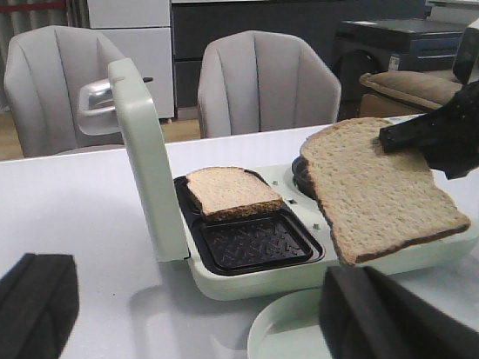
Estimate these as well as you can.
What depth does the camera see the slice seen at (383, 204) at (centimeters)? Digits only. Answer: 36.7
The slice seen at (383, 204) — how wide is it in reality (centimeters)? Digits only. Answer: 10.1
